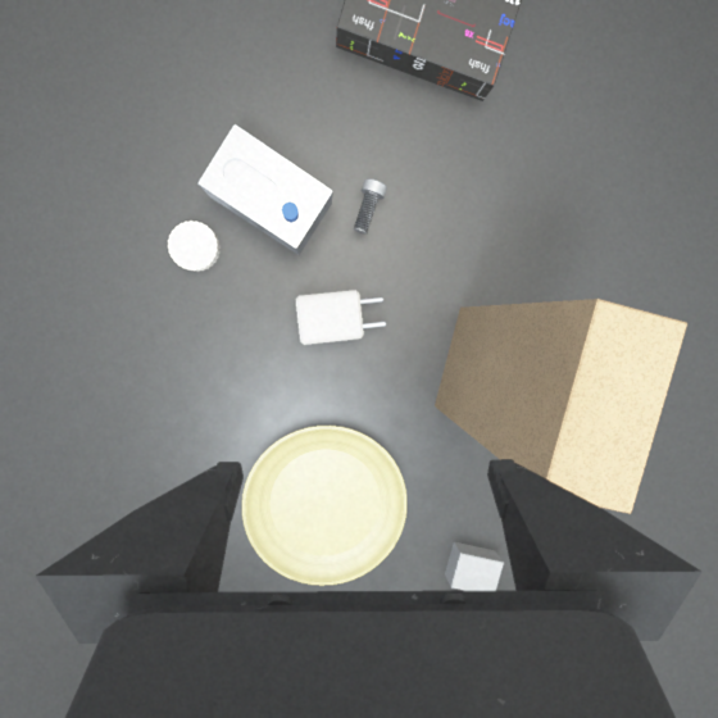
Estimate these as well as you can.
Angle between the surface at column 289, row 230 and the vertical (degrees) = 89
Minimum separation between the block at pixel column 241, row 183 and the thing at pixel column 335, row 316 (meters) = 0.032
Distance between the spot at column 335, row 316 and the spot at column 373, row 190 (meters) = 0.099
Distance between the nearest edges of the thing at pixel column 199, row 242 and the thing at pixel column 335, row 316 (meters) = 0.069
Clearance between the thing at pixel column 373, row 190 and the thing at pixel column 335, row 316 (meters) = 0.045
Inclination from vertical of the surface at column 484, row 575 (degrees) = 90
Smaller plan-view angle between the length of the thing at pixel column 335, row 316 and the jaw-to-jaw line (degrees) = 5
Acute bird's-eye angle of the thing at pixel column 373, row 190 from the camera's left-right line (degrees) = 71
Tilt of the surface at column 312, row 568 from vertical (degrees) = 71
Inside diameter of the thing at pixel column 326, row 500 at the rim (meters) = 0.128
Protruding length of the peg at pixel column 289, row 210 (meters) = 0.013
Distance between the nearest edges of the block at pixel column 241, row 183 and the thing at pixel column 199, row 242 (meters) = 0.021
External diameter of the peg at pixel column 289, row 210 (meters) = 0.012
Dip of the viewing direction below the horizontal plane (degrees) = 83
